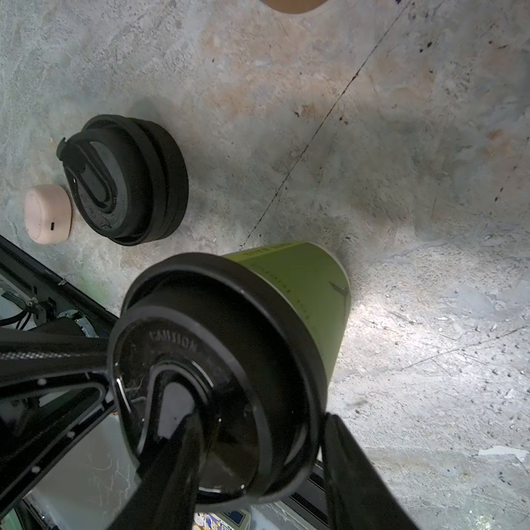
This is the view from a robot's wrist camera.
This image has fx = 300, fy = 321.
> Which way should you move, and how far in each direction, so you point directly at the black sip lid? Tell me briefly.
1.1 centimetres to the left and 2.2 centimetres up, roughly.
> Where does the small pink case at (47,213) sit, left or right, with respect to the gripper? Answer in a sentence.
I'm going with left.
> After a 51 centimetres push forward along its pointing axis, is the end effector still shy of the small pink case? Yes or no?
no
